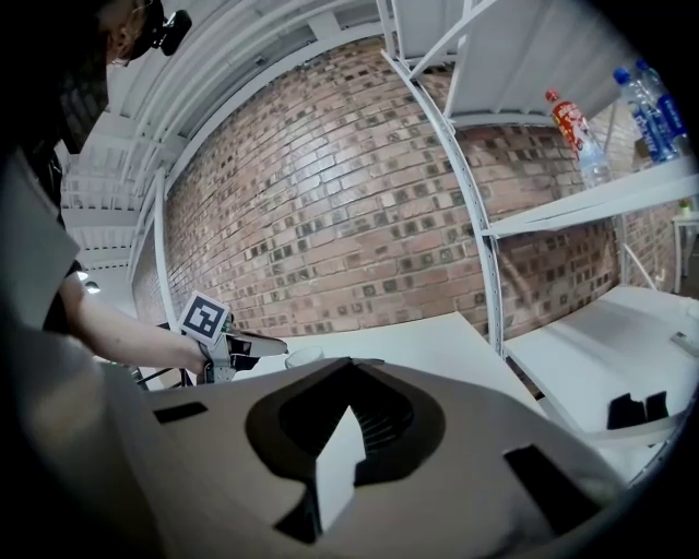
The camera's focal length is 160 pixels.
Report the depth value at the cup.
349 mm
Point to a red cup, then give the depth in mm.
No red cup in view
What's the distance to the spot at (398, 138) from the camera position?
512 mm
